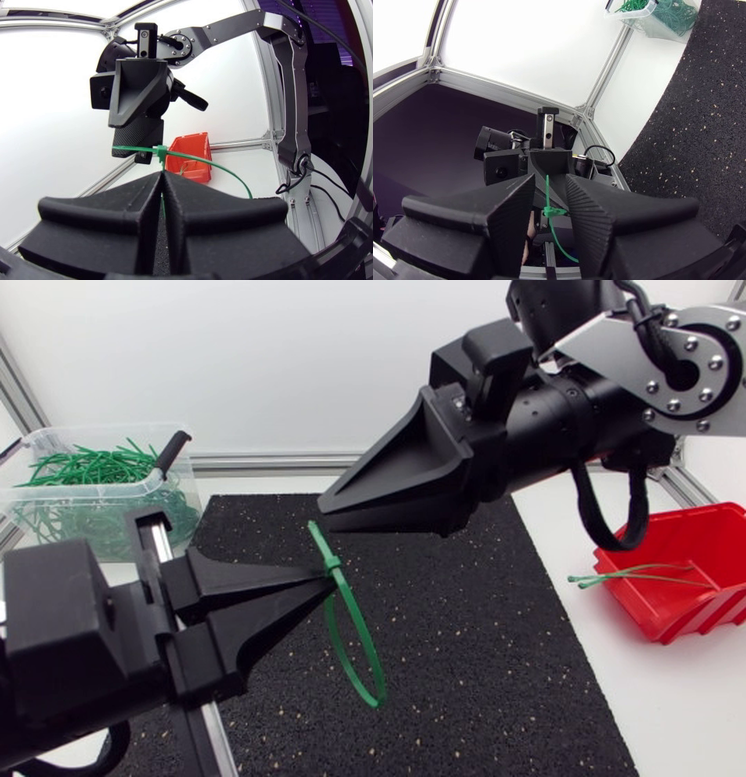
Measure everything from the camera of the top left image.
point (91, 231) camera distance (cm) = 4
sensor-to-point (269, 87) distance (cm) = 65
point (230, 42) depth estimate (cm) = 66
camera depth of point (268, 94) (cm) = 66
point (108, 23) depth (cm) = 73
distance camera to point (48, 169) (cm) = 49
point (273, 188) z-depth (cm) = 49
